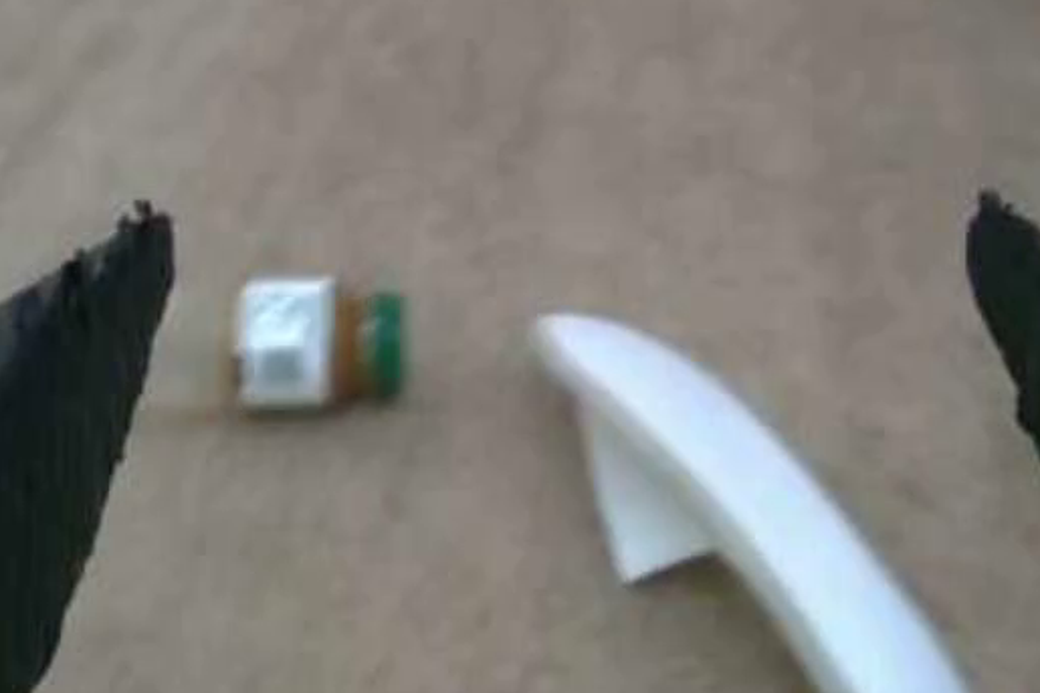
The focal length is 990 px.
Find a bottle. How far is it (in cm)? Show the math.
Location: (307, 346)
Edges: (233, 343), (408, 343)
Span in the image = 408 - 233 = 175 px
Physical span ≈ 9.1 cm
Distance = focal length * physical span / span in the image = 990 * 9.1 / 175 = 51.5 cm
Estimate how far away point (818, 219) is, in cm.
65.6
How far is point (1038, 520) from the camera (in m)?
0.500
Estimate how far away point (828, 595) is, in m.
0.419
